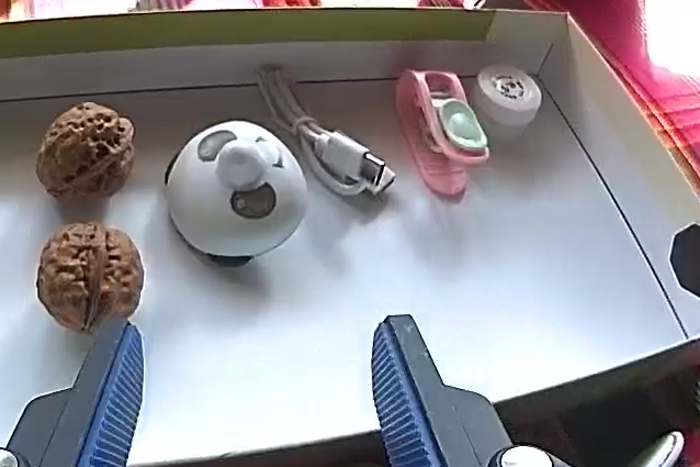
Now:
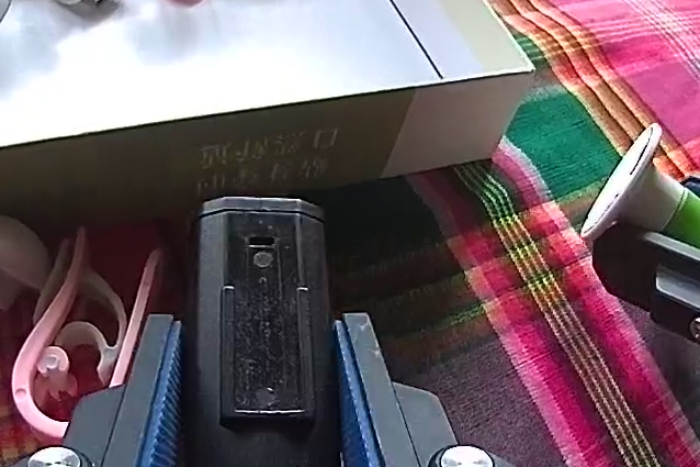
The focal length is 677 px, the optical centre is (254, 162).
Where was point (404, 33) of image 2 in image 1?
[629, 238]
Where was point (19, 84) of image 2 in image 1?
[315, 291]
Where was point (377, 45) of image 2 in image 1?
[612, 252]
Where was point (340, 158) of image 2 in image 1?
[619, 388]
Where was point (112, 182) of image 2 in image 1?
hidden
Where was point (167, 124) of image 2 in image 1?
[538, 393]
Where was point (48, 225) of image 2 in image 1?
hidden
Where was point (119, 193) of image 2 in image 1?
hidden
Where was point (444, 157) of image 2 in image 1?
[675, 371]
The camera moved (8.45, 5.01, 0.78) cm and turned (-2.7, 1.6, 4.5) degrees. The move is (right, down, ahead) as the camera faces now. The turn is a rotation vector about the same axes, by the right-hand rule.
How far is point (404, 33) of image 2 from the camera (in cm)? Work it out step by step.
Same point in image 1: (629, 238)
Lens distortion: too large to triangulate
Depth ≈ 22.0 cm
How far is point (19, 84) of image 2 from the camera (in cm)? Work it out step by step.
Same point in image 1: (315, 291)
Lens distortion: too large to triangulate
Depth ≈ 19.1 cm
